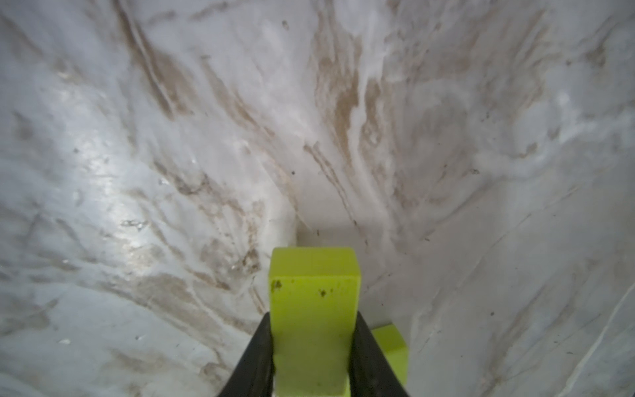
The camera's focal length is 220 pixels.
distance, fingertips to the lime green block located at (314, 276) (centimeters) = 4
